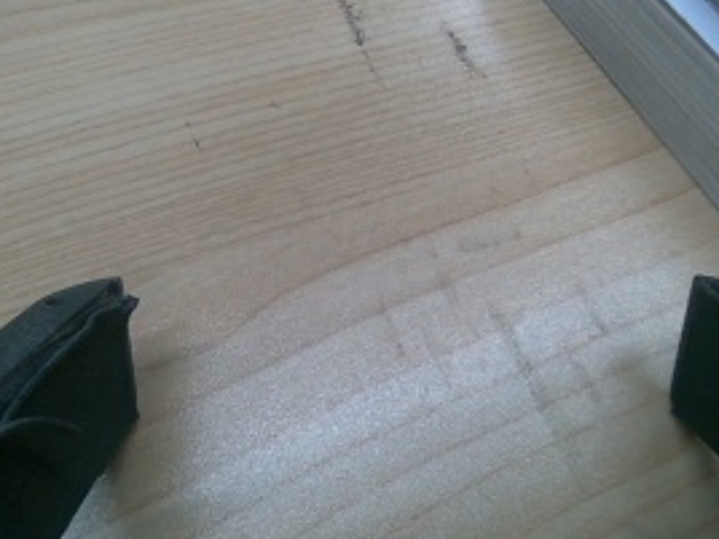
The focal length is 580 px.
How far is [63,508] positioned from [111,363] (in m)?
0.02

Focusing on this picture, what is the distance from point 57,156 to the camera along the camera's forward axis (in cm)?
12.0

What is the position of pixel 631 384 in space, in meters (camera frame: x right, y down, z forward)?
(0.046, 0.020, 0.101)

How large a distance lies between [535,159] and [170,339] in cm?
8.0

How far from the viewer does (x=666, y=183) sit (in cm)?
11.9

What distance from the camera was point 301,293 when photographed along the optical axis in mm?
107

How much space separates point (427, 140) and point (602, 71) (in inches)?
1.77

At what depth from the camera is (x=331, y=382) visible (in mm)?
99

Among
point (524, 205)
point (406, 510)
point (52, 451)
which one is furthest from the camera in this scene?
point (524, 205)

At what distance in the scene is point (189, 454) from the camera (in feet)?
0.31

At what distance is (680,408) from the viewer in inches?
3.80

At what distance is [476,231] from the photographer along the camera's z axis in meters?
0.11

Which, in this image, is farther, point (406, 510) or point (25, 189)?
point (25, 189)

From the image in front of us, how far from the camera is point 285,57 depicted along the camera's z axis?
13.3cm

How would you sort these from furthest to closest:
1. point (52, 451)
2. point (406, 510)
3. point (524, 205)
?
point (524, 205)
point (406, 510)
point (52, 451)

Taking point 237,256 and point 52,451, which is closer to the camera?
point 52,451

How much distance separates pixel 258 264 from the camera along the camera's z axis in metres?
0.11

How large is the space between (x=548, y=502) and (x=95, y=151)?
0.11 meters

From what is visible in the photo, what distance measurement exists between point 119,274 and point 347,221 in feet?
0.15

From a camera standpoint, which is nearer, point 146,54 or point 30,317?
point 30,317

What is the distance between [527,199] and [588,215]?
0.040ft

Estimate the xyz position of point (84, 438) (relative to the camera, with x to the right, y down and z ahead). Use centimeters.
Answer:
(-3.5, 2.1, 7.2)

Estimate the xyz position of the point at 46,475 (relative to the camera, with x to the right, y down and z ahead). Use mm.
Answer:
(-36, 24, 65)
